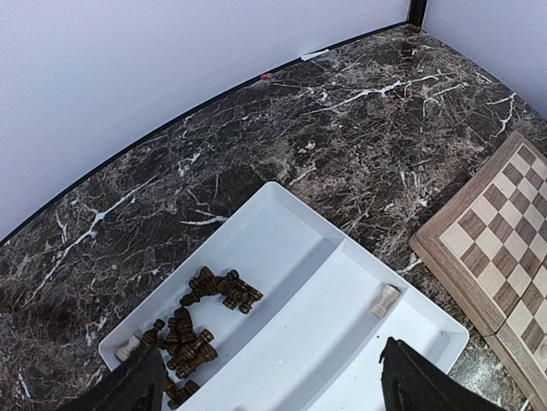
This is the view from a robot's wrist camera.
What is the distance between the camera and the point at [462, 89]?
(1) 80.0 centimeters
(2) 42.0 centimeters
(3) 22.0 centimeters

2

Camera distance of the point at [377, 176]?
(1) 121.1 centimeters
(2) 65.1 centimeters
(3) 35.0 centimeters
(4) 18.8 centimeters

3

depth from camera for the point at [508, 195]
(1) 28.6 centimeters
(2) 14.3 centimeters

1

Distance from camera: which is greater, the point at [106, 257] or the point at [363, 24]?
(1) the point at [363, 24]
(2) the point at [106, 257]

1

